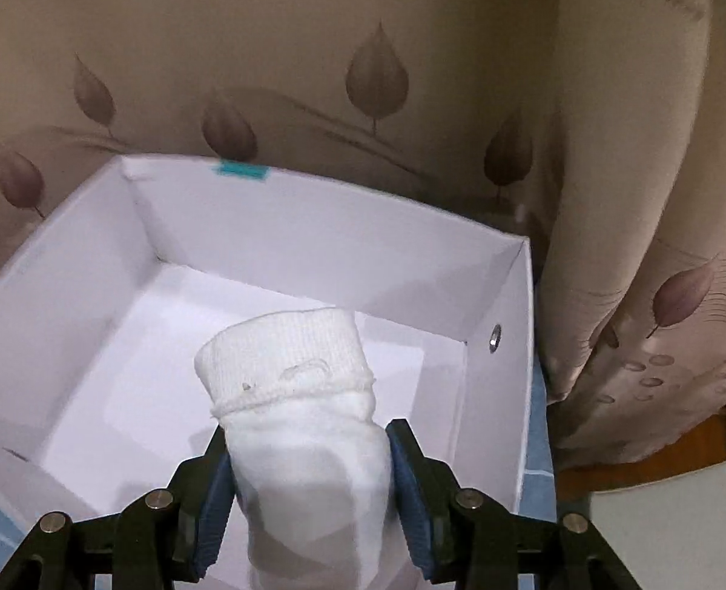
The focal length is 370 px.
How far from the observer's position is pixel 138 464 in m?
0.20

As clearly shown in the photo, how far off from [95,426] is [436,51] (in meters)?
0.39

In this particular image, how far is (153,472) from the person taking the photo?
7.77 inches

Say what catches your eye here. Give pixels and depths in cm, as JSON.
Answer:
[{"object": "patterned curtain", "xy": [316, 42], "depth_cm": 25.4}, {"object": "open white shoe box", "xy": [86, 284], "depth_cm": 23.4}, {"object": "rolled white garment", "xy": [298, 405], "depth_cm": 10.2}]

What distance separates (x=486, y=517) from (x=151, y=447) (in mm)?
227

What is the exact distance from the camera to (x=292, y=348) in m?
0.11

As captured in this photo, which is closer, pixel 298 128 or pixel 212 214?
pixel 212 214

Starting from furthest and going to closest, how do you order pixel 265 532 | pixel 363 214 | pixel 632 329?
pixel 632 329, pixel 363 214, pixel 265 532

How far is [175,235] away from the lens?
11.06 inches

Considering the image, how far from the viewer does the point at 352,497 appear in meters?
0.09

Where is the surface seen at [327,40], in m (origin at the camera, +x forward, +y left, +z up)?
(0.252, 0.021, 0.208)

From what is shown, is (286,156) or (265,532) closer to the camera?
(265,532)

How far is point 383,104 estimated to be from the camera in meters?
0.30

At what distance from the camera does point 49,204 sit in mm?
356

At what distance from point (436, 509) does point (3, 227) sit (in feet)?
1.85

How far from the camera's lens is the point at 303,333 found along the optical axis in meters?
0.11

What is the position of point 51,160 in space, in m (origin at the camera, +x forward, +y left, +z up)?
(0.321, 0.374, 0.182)

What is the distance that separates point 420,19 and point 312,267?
21.7 centimetres
